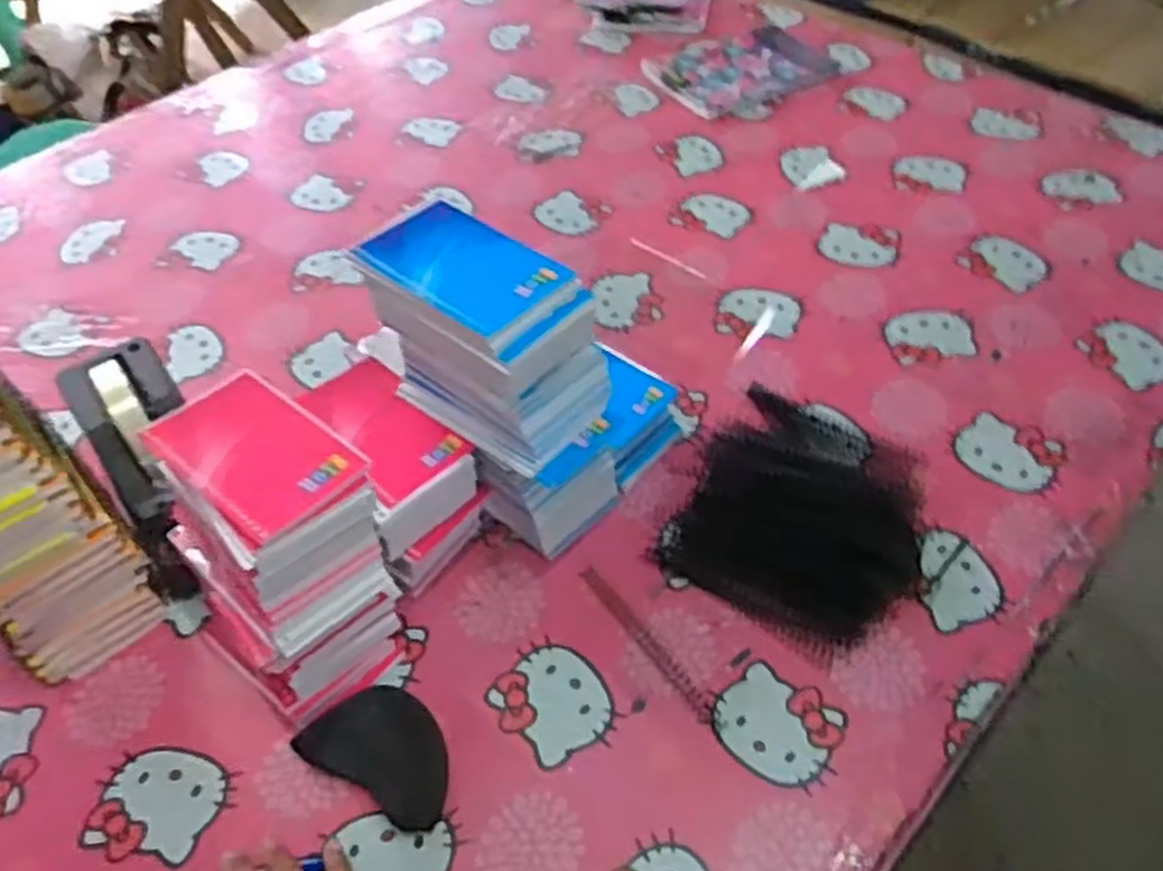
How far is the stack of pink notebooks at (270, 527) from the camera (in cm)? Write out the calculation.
Edge pixels: (220, 384), (356, 693)
Real size ≈ 22.8 cm
Apparent size = √((356 - 220)² + (693 - 384)²) = 338 px
Focal length ≈ 890 px
Depth = focal length · real size / apparent size = 890 · 22.8 / 338 = 60.0 cm
